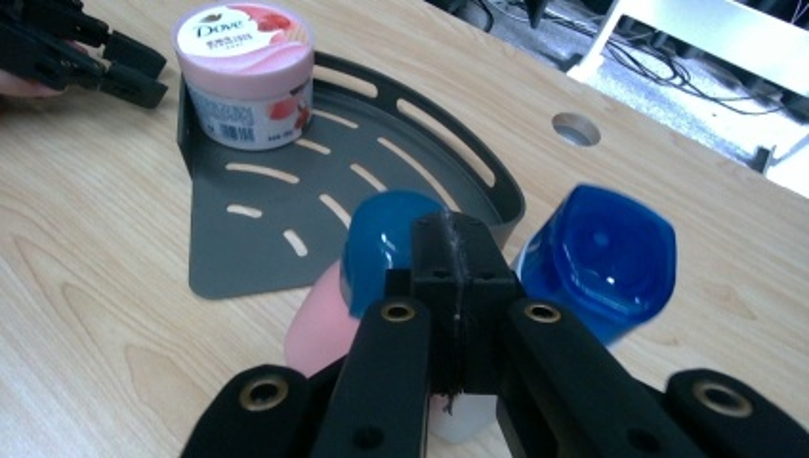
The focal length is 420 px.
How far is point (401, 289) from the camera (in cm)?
9.5
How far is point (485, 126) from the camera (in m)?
0.39
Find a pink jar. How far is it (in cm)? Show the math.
Position in the image: (243, 41)
Opposite edges: (184, 76), (311, 76)
Size in the image = 311 - 184 = 127 px
True size: about 8.6 cm
Distance = focal length * true size / size in the image = 420 * 8.6 / 127 = 28.4 cm
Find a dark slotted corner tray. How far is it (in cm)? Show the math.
Position in the image: (279, 195)
Opposite edges: (192, 194), (475, 136)
Size in the image = sqrt((475 - 192)^2 + (194 - 136)^2) = 289 px
True size: about 21.2 cm
Distance = focal length * true size / size in the image = 420 * 21.2 / 289 = 30.8 cm
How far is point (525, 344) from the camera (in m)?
0.07
